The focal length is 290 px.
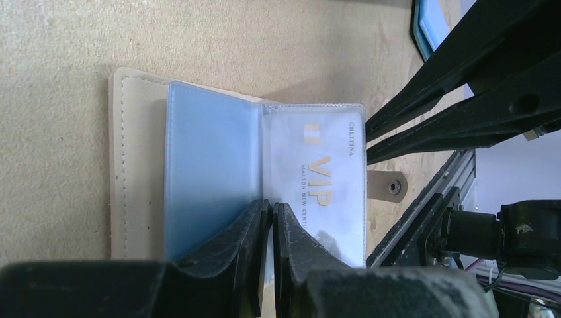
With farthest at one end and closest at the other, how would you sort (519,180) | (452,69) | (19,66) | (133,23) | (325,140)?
(519,180)
(325,140)
(452,69)
(133,23)
(19,66)

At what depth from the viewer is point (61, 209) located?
0.09m

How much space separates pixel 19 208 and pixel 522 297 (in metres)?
0.86

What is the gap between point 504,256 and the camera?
0.35m

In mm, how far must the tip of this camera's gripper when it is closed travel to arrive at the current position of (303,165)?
29

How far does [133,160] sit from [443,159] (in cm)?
46.9

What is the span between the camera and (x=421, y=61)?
36.3cm

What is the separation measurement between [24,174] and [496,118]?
17.4cm

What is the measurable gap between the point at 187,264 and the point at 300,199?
0.09m

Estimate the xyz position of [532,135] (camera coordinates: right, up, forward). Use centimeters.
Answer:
(13.6, 1.4, 15.5)

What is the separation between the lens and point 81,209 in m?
0.10

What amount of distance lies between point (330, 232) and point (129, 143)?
10.7 centimetres

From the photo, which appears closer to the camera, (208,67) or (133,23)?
(133,23)

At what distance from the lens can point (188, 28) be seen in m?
0.12

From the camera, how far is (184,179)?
114 millimetres

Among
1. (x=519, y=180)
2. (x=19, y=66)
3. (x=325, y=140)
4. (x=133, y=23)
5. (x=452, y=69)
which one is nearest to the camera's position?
(x=19, y=66)

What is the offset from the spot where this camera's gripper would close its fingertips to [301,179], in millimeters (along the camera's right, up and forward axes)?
(17, 14, 6)

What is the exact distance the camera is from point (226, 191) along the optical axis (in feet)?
0.43

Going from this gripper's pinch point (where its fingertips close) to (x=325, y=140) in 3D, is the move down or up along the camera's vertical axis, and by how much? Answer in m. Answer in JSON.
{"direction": "up", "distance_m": 0.035}

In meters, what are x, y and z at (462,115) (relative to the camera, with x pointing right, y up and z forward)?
(0.082, 0.020, 0.130)

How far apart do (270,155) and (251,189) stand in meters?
0.02

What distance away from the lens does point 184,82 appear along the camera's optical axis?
0.12 metres

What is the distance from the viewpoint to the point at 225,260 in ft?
0.25

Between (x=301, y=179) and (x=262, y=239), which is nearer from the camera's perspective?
(x=262, y=239)

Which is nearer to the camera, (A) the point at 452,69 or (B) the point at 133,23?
(B) the point at 133,23

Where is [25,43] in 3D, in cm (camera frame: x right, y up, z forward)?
(-7.8, 3.5, 8.5)

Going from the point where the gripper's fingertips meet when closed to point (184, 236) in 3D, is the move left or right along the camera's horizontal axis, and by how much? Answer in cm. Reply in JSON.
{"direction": "left", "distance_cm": 3.2}
